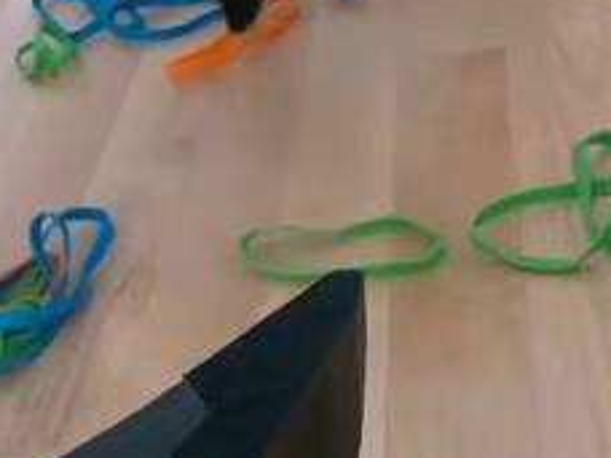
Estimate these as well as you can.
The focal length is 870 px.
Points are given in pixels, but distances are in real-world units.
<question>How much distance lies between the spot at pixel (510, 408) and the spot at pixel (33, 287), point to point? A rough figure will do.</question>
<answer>As the crow flies, the spot at pixel (510, 408) to the spot at pixel (33, 287) is 0.19 m.</answer>
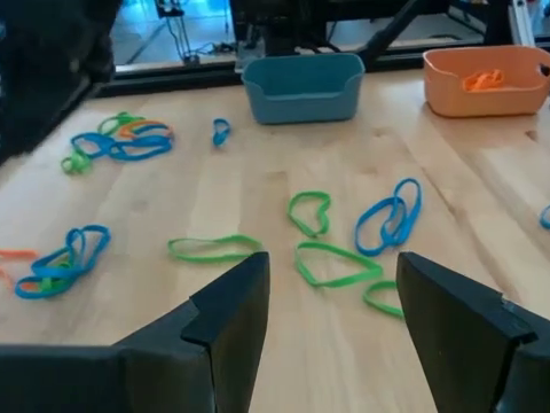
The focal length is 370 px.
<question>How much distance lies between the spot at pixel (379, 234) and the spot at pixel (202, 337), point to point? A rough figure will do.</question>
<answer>As the crow flies, the spot at pixel (379, 234) to the spot at pixel (202, 337) is 0.26 m.</answer>
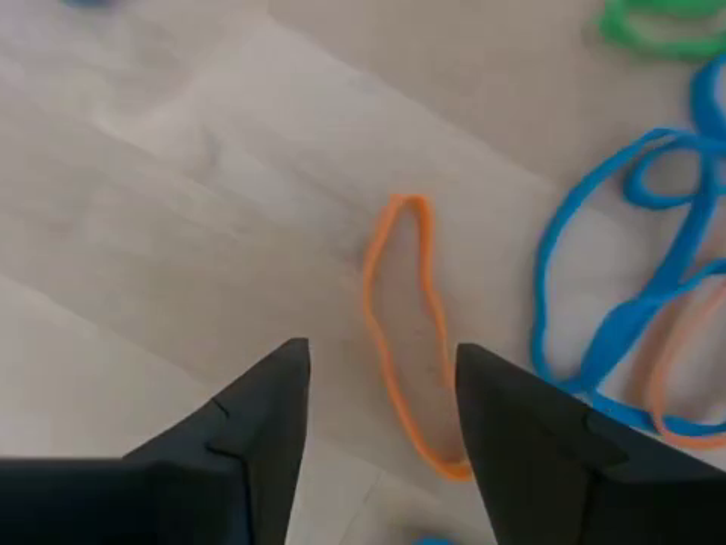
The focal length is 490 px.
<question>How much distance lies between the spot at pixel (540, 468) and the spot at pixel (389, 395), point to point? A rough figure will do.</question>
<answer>As the crow flies, the spot at pixel (540, 468) to the spot at pixel (389, 395) is 0.07 m.</answer>
